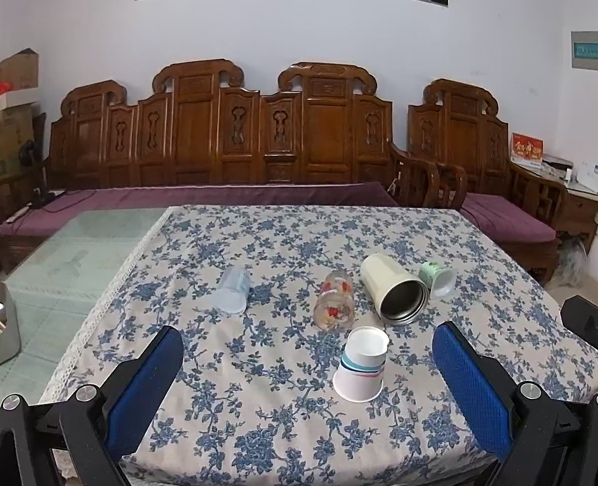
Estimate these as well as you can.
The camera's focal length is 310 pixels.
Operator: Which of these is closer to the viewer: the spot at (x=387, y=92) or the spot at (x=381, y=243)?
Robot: The spot at (x=381, y=243)
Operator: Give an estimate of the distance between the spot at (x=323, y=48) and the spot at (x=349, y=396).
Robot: 63.9 in
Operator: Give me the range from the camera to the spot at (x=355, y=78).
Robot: 57.2 in
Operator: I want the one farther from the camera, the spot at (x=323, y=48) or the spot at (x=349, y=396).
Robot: The spot at (x=323, y=48)
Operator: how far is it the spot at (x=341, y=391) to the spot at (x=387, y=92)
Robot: 62.6 in
